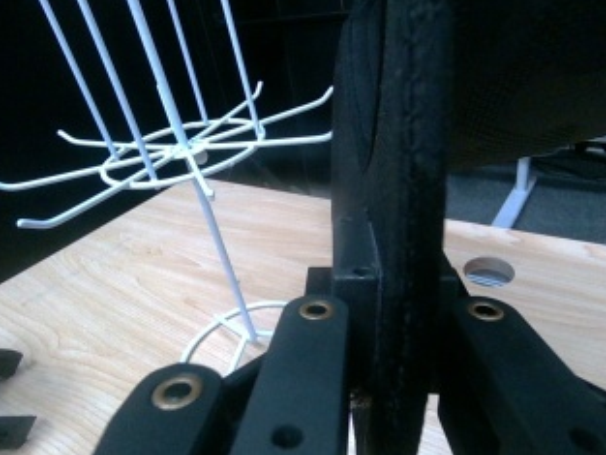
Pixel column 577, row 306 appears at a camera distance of 36 centimeters.
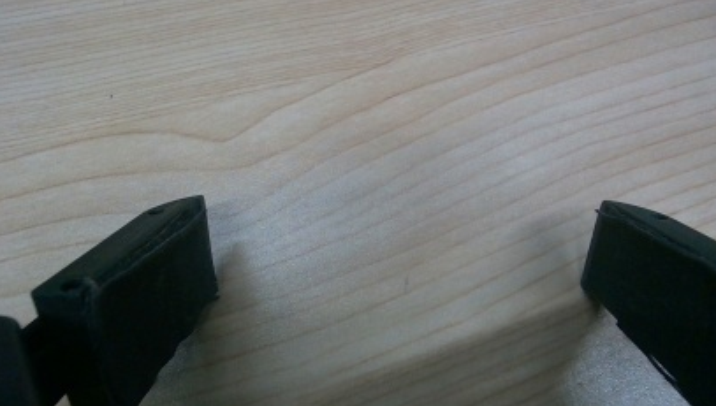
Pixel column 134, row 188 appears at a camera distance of 11 centimeters.
